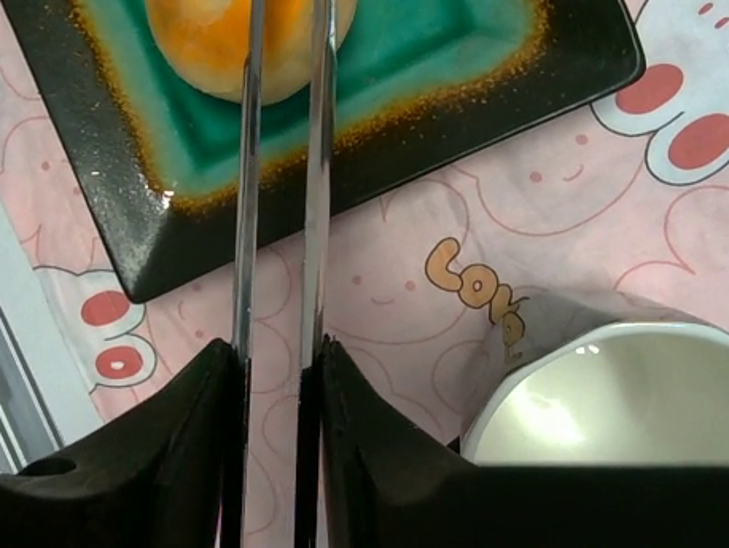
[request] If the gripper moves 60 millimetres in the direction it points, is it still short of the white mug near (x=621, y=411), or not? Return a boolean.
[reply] false
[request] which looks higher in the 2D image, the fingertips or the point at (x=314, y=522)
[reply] the fingertips
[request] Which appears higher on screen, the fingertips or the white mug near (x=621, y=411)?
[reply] the fingertips
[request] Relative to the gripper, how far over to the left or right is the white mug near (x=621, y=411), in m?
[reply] 0.12 metres right
